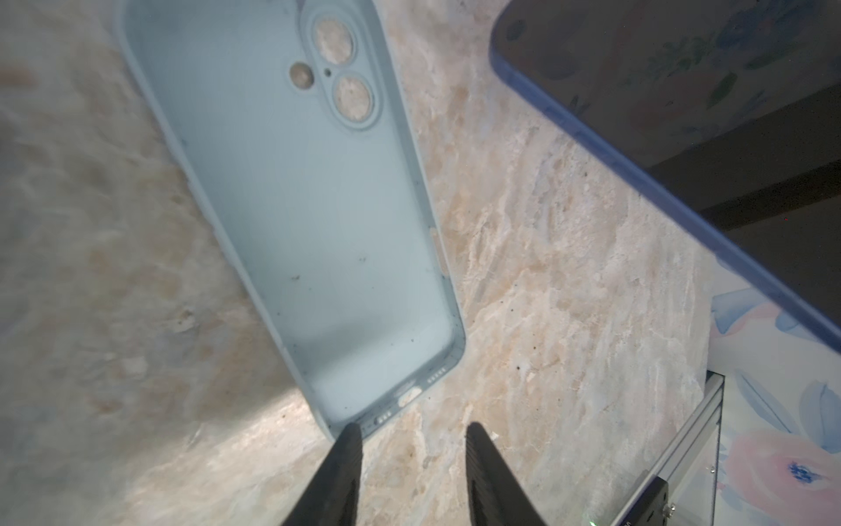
Moving sideways at a steady speed, the blue case at (731, 254) would exit the picture quickest by heading which way, left or right? right
If this photo were rotated 180 degrees, which side would the blue case at (731, 254) be on, right or left? left
